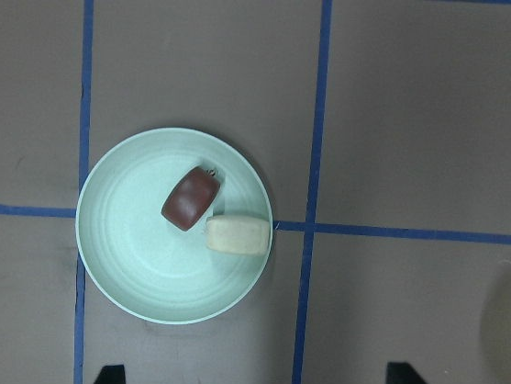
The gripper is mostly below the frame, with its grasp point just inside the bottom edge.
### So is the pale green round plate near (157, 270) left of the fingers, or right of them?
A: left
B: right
A

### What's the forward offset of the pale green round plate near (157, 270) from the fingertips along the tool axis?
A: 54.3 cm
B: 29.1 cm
B

